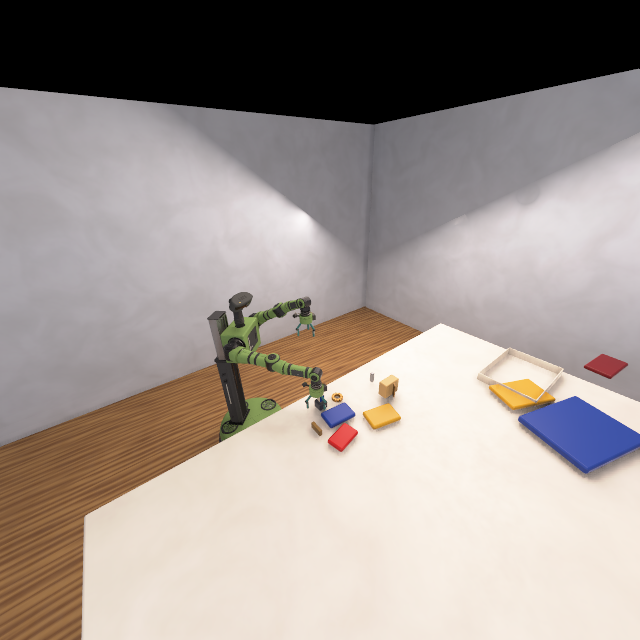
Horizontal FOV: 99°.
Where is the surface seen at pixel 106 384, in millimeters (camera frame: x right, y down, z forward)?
(-2149, 649, 2750)

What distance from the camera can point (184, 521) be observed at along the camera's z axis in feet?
3.743

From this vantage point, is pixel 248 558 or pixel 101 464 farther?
pixel 101 464

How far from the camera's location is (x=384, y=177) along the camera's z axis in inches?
144.08

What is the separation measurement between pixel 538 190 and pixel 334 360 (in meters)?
2.604

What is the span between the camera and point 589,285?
235.4 cm

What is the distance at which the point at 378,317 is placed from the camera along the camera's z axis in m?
4.374

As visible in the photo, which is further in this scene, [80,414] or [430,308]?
[430,308]

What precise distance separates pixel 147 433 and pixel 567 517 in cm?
293.7

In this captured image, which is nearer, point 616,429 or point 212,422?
point 616,429

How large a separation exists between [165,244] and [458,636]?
311.6cm

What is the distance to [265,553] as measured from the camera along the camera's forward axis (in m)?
1.035

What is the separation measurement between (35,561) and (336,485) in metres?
1.993

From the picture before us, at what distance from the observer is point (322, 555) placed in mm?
1024

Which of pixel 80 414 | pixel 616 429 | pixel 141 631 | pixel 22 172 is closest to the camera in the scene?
pixel 141 631

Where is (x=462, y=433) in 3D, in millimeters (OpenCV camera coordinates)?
(773, 615, 1482)

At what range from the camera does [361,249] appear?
4.226m

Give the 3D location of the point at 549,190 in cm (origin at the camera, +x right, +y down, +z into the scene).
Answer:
(199.5, -112.6, 237.5)

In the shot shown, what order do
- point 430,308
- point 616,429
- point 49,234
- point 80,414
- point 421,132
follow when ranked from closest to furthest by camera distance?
point 616,429
point 49,234
point 80,414
point 421,132
point 430,308

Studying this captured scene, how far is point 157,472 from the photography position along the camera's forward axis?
215.6 cm

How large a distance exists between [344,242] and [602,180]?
2.606 m

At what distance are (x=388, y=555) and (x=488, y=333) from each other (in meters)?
2.841

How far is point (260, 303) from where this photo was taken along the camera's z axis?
3.488m
